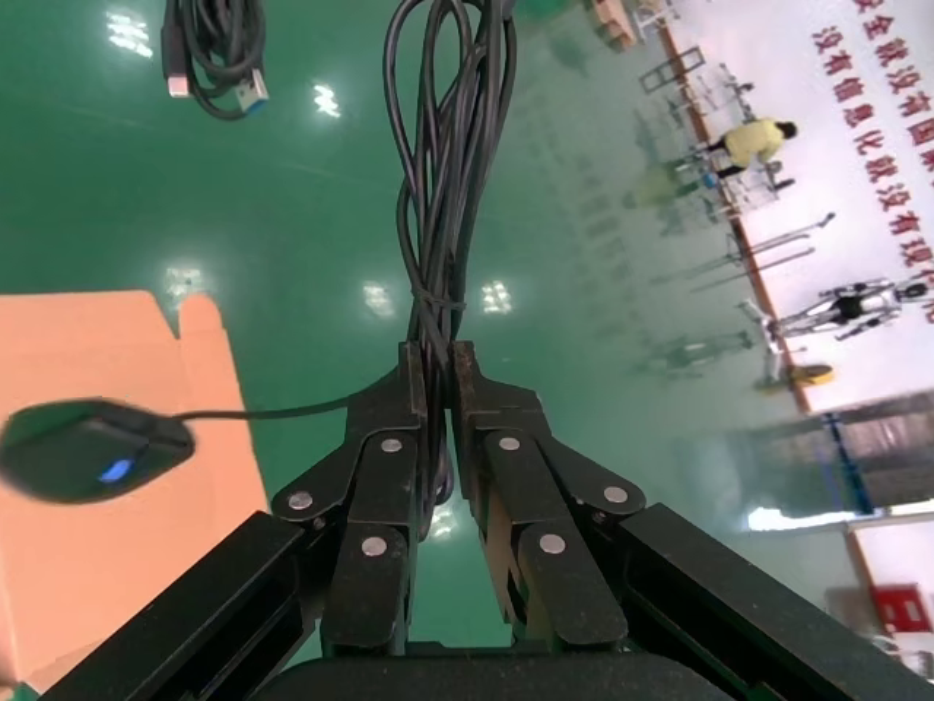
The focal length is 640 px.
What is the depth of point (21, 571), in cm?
42.8
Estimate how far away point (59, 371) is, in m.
0.49
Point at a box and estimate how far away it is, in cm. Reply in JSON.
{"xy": [69, 565], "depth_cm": 45.1}
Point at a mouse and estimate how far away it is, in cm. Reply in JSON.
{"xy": [82, 449], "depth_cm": 48.2}
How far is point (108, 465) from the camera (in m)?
0.49
